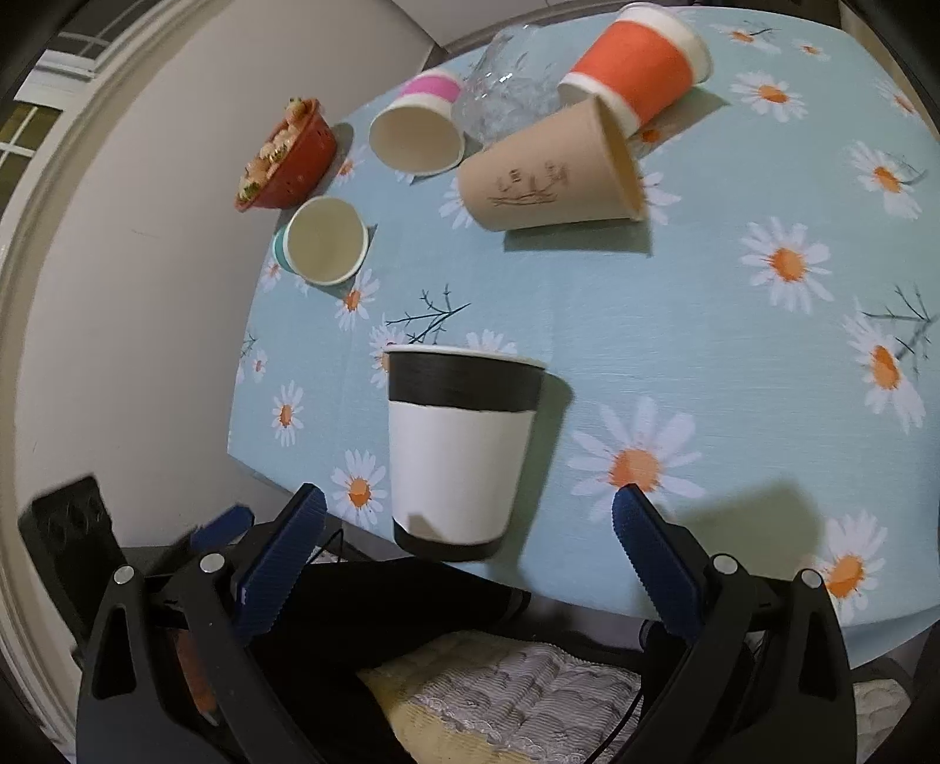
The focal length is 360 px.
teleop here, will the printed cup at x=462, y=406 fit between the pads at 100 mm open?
Yes.
